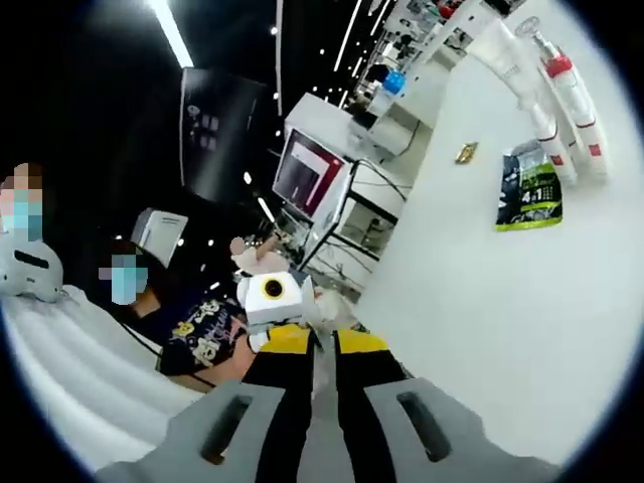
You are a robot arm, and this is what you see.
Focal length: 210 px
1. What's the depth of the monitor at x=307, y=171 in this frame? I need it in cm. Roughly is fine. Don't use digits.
Seventy-five centimetres
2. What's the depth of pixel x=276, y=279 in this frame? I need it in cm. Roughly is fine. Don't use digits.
Twenty-six centimetres
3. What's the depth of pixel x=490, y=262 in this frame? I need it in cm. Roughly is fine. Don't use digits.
Twenty-two centimetres
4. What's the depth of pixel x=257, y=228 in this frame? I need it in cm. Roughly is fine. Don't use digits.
Four hundred sixty centimetres
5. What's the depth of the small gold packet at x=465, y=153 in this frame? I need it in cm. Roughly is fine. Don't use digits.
Thirty-eight centimetres
